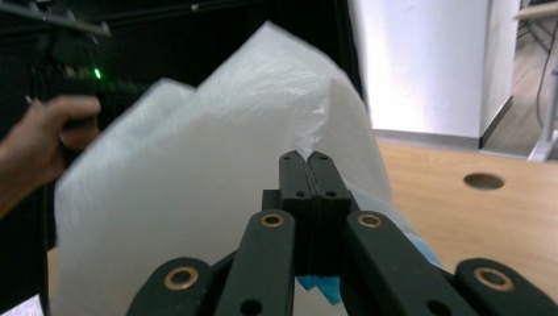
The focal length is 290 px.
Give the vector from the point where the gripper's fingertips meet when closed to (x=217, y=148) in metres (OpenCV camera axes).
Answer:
(-0.037, -0.011, 0.023)

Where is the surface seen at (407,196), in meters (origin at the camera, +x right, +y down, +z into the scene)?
(0.194, 0.059, 0.428)

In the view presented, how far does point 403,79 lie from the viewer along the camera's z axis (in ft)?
5.67

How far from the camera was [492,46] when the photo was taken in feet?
4.92

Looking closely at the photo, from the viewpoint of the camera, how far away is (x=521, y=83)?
7.744 ft

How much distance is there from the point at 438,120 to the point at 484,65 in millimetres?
365

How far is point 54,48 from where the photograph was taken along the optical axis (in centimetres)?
27.4

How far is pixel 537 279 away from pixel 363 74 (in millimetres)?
1759

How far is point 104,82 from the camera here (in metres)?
0.31

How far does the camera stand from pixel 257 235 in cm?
6.4

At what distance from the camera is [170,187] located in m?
0.14

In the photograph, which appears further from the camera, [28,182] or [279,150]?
[28,182]

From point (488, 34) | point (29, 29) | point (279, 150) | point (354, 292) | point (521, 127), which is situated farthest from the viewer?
point (521, 127)

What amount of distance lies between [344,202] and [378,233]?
1.4 cm

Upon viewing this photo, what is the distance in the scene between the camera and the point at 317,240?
7.9 cm

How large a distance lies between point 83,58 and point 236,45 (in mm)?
1278

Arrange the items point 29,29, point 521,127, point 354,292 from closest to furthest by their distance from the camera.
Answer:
point 354,292 < point 29,29 < point 521,127

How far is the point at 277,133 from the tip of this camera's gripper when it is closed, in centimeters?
2.7

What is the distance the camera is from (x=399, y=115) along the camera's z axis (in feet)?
6.04

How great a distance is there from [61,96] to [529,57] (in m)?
4.00

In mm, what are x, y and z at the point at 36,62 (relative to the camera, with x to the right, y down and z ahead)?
(-234, -92, 275)

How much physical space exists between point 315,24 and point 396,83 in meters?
0.63

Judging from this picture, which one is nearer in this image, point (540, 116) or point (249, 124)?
point (249, 124)

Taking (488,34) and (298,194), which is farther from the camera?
(488,34)

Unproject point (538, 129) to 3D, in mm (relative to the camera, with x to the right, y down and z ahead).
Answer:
(1524, -163, 1662)

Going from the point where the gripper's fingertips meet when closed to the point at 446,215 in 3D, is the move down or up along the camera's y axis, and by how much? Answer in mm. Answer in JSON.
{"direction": "down", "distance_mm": 70}

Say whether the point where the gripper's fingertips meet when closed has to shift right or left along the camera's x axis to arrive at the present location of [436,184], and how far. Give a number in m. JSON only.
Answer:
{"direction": "right", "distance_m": 0.234}
